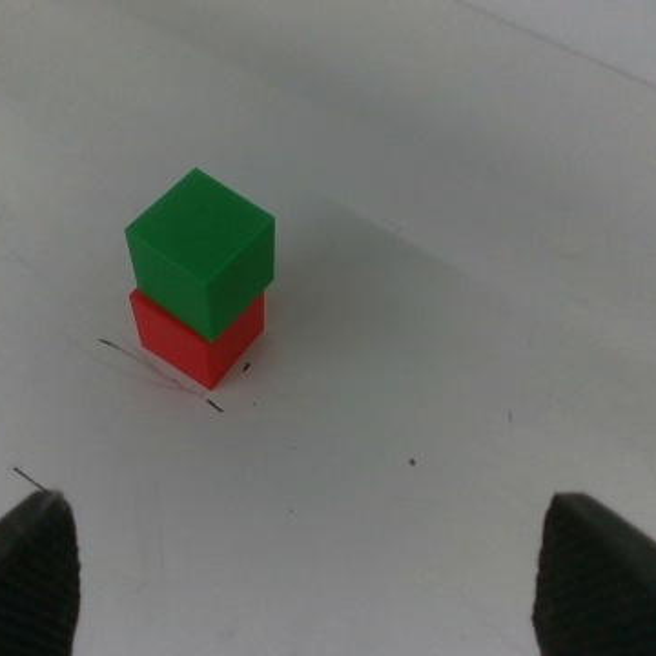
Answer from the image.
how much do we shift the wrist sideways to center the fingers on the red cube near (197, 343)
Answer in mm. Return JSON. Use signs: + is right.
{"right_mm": -41}
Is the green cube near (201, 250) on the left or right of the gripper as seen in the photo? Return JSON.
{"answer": "left"}
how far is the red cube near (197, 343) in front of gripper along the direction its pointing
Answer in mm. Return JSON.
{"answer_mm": 285}
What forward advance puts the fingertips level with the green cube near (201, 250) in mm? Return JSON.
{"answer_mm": 258}
